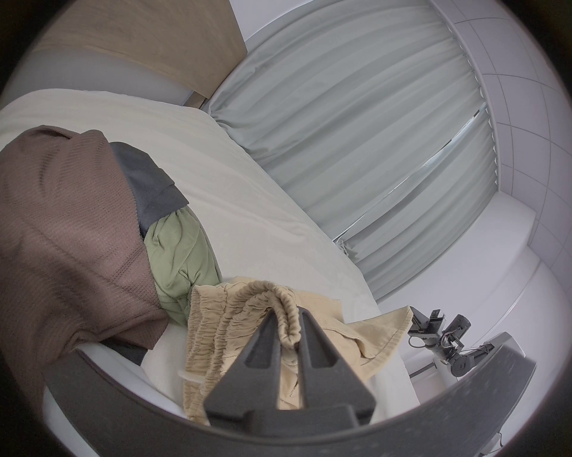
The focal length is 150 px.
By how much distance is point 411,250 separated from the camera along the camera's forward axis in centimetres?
142.0

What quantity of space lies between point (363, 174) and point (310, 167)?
16.14 inches

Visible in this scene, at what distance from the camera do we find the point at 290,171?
1.054 metres

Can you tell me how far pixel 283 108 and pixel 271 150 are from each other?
0.943 ft

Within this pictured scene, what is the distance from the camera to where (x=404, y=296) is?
1.618m

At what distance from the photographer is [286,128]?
0.883 metres

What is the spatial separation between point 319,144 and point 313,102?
11.22 inches

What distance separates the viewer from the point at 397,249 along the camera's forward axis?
144.1 cm

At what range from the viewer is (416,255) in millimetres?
1457

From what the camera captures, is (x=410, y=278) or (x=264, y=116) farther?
(x=410, y=278)

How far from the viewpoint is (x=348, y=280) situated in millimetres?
841

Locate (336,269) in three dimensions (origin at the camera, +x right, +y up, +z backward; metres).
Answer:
(0.265, -0.215, -0.774)

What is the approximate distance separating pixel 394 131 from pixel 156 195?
1384mm

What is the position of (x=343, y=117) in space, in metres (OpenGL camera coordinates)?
(0.393, 0.755, -0.869)

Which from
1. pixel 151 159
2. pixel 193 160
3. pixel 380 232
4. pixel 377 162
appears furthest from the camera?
pixel 380 232

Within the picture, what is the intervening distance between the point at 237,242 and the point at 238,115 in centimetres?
93.6

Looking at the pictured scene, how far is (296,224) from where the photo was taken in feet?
2.408

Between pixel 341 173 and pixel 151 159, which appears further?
pixel 341 173

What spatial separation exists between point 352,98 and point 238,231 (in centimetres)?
113.6

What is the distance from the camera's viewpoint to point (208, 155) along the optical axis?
1.409 ft

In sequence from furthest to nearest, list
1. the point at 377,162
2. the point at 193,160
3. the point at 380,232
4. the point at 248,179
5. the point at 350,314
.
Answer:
the point at 380,232 → the point at 377,162 → the point at 248,179 → the point at 350,314 → the point at 193,160

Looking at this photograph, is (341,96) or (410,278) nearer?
(341,96)

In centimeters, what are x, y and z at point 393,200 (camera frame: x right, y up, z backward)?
(93.1, 23.9, -115.5)
